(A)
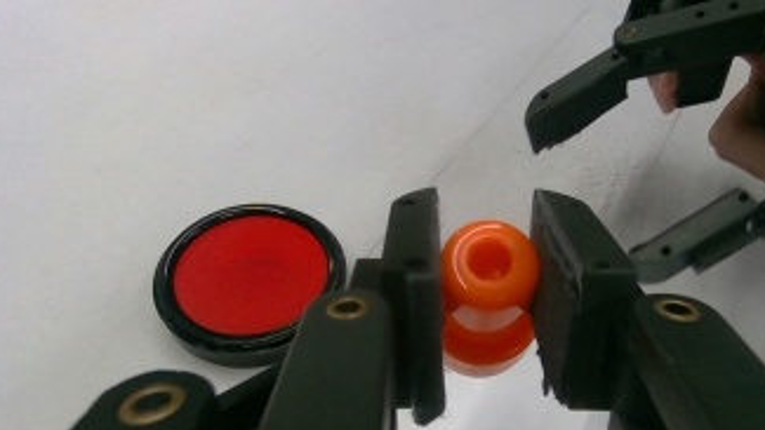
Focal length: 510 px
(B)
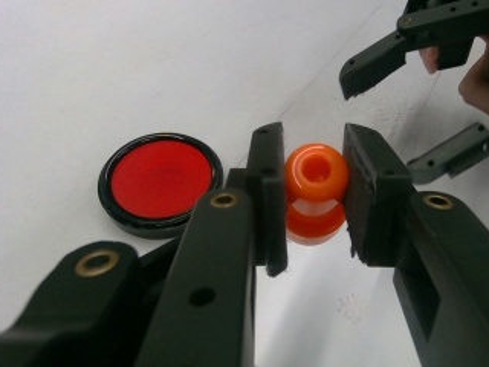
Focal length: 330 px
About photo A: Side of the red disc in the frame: left.
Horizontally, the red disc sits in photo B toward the left.
